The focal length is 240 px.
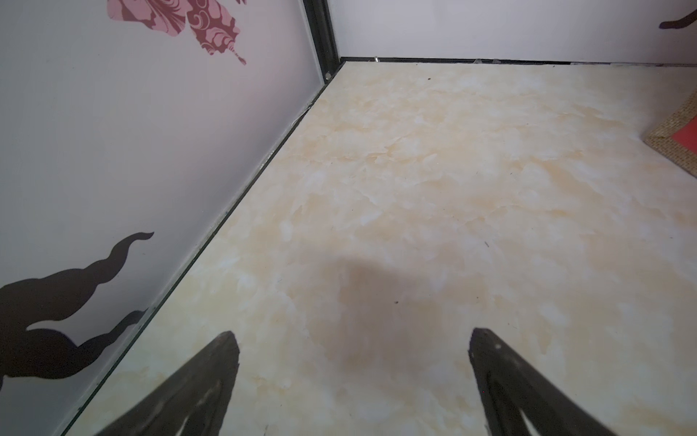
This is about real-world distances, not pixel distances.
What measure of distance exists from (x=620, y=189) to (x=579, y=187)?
0.095 feet

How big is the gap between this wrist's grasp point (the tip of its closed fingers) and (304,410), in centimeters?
10.4

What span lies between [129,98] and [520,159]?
385 millimetres

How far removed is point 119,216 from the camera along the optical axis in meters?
0.241

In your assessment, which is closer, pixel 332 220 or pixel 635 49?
pixel 332 220

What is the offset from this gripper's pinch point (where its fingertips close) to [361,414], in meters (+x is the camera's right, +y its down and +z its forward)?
(0.006, 0.072, 0.059)

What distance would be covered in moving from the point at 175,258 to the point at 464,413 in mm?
320

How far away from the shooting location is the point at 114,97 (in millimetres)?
222

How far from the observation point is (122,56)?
0.723ft

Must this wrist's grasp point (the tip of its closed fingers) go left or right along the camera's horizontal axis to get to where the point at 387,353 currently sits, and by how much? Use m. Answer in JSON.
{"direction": "right", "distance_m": 0.025}

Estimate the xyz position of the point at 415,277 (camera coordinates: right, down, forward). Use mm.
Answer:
(51, 52, 197)

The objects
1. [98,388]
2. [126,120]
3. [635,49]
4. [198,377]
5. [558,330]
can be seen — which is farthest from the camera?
[635,49]

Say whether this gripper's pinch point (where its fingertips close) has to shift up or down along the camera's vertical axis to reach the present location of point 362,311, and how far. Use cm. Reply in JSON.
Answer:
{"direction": "down", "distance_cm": 2.4}

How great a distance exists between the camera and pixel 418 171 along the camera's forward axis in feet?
0.846

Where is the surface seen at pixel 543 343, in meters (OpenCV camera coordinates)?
(0.125, 0.082, 0.159)

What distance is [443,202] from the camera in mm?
231

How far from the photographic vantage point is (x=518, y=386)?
0.239 ft

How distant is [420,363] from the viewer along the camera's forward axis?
164mm

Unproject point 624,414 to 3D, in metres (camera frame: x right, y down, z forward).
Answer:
(0.151, 0.107, 0.135)

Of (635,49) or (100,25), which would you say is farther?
(635,49)

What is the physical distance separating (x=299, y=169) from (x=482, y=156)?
203mm

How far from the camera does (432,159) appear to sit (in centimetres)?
26.3

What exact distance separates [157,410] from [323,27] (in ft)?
1.612

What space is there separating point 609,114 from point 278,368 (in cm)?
39.0

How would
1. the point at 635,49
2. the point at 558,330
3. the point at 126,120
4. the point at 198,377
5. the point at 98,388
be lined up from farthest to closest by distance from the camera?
the point at 635,49, the point at 126,120, the point at 98,388, the point at 558,330, the point at 198,377

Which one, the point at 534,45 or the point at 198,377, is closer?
the point at 198,377

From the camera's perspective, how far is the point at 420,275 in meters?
0.197
